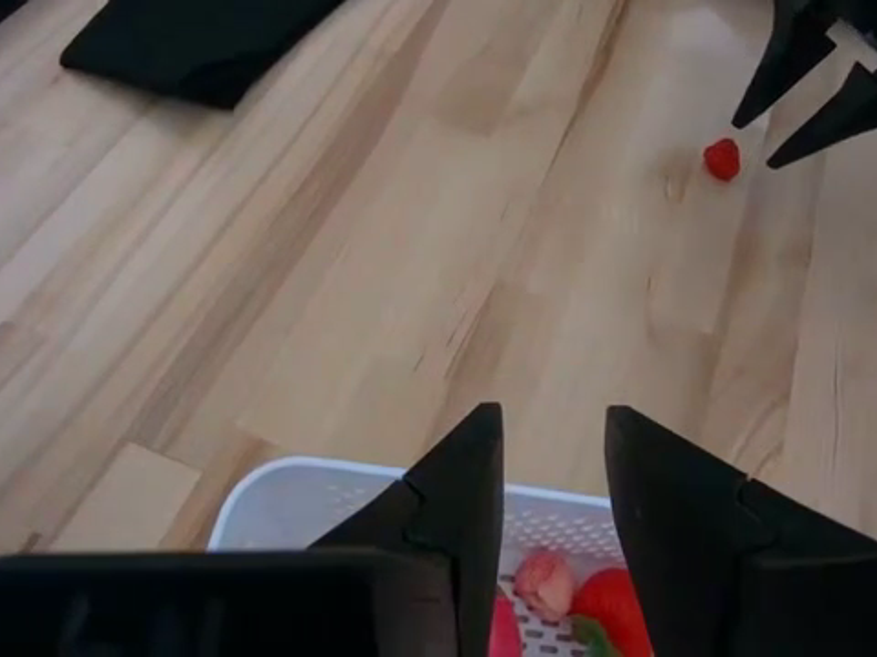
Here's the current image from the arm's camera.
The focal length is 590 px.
From the TCP, which is closer: the strawberry at [603, 599] or the black cloth at [187, 48]? -> The strawberry
